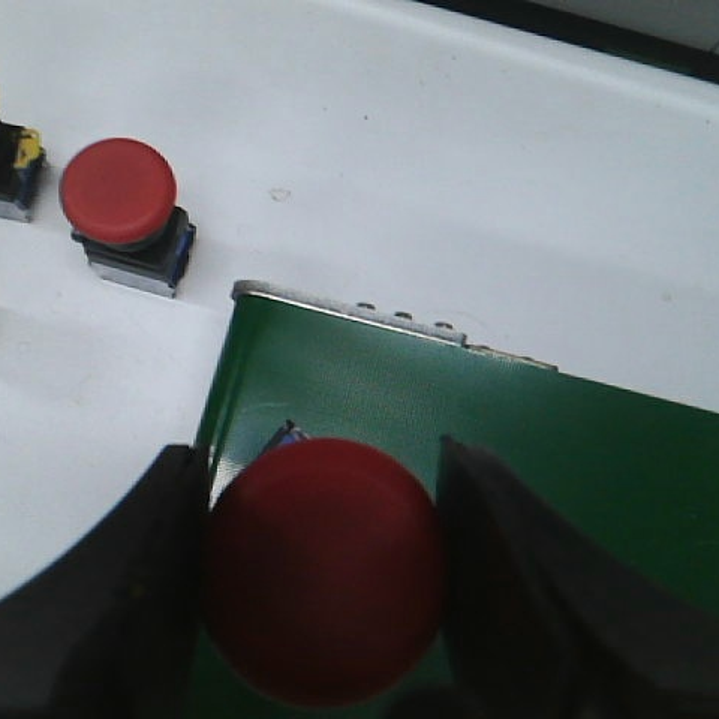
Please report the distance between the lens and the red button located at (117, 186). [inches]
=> 9.7 in
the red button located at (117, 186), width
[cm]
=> 3.8 cm
